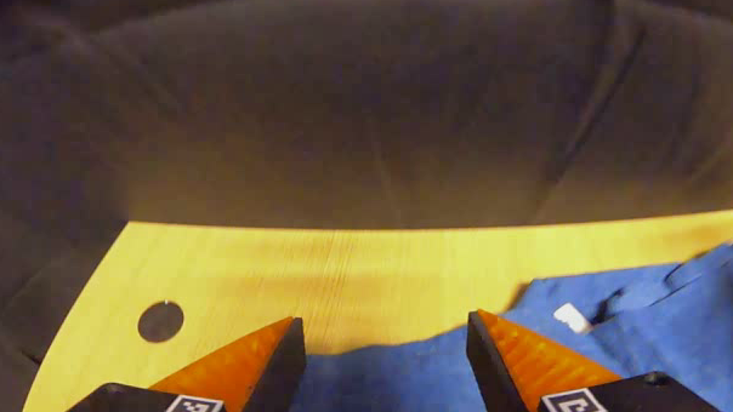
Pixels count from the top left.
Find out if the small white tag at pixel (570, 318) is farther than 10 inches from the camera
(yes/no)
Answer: yes
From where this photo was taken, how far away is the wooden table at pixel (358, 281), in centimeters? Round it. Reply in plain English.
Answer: From where the picture was taken, the wooden table at pixel (358, 281) is about 52 centimeters away.
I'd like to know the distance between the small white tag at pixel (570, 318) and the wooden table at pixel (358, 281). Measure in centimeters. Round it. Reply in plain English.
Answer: The actual distance between the small white tag at pixel (570, 318) and the wooden table at pixel (358, 281) is close to 29 centimeters.
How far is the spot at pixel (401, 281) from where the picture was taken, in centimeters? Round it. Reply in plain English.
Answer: The range from the camera to the spot at pixel (401, 281) is 51 centimeters.
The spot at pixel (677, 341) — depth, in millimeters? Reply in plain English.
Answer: Seen from the camera, the spot at pixel (677, 341) lies at a depth of 363 millimeters.
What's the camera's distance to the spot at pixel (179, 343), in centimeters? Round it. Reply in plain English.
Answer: The spot at pixel (179, 343) appears at a camera distance of 47 centimeters.
